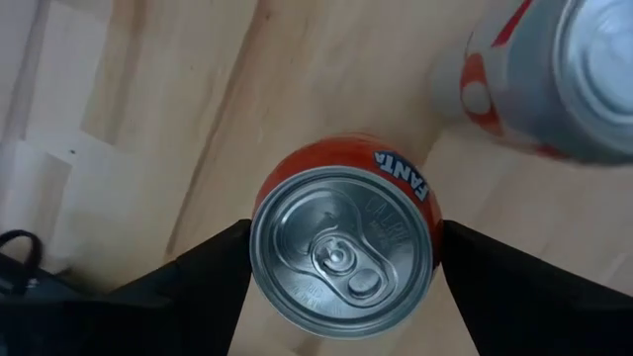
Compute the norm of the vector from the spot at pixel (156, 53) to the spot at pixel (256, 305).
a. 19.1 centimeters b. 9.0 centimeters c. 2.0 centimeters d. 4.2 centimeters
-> a
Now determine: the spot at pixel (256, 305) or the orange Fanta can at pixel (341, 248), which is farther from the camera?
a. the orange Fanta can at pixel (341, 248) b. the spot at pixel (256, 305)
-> b
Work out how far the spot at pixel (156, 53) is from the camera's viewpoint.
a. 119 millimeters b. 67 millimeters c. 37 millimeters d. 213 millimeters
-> d
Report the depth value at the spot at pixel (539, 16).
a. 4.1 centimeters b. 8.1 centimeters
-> b
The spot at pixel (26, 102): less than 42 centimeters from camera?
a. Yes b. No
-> a
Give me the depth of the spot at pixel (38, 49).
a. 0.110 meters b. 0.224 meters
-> b
